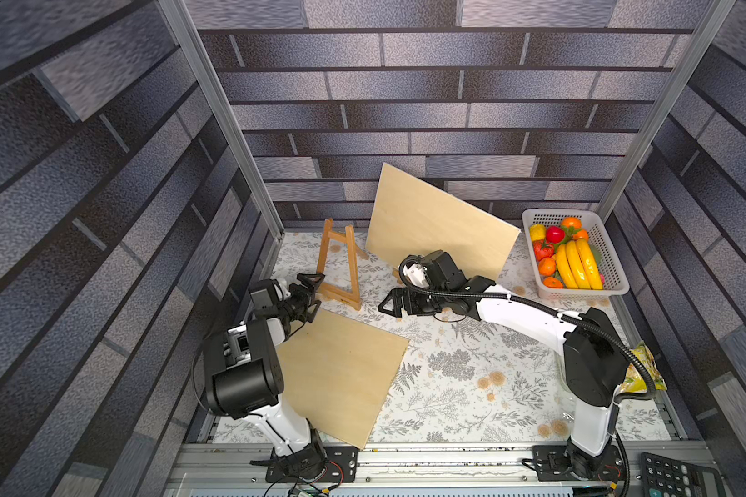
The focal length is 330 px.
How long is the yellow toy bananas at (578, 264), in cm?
15.5
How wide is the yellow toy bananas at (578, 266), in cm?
10.5
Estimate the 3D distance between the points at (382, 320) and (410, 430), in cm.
31.9
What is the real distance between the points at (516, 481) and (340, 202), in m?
0.967
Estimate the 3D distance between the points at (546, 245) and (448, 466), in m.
0.719
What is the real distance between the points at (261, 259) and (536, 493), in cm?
107.0
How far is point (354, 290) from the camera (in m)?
0.975
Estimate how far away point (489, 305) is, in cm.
60.7
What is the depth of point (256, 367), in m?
0.496
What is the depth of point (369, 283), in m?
1.088
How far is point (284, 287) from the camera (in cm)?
89.0
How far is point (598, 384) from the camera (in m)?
0.480
